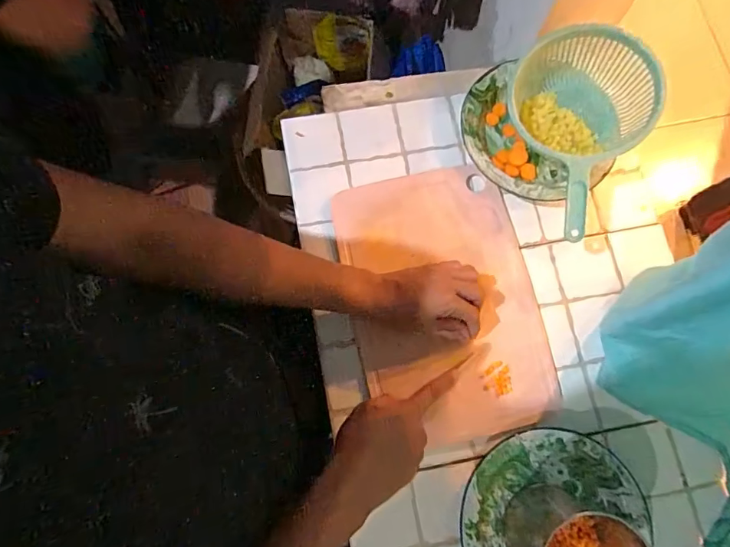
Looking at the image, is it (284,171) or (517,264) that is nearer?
(517,264)

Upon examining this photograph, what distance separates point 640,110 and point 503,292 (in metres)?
0.317

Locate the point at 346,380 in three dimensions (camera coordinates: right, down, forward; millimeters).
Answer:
(-24, 135, 565)

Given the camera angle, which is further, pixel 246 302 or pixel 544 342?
pixel 544 342

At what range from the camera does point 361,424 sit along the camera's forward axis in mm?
447

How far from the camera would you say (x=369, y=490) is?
42.0 centimetres

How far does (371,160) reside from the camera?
635 millimetres

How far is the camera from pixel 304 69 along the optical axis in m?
1.054

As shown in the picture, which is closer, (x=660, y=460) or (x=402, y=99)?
(x=660, y=460)

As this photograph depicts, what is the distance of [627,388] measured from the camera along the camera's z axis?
0.554 m

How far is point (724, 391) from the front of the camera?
18.41 inches

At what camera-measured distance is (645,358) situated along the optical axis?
0.505 metres

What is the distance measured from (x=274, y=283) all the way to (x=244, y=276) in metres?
0.034

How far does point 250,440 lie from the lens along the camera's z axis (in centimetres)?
40.6

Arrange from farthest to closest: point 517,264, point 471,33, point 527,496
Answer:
point 471,33
point 517,264
point 527,496

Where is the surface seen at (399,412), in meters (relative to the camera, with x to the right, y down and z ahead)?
(0.035, 0.141, 0.454)

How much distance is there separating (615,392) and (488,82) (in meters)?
0.451

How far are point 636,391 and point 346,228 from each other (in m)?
0.419

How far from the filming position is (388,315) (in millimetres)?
508

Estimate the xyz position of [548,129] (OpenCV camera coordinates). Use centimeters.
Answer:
(25.7, -20.2, 62.6)

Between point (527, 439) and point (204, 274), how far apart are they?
41.5cm

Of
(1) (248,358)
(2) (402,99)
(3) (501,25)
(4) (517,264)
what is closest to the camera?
(1) (248,358)

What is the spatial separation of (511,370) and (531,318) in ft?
0.242
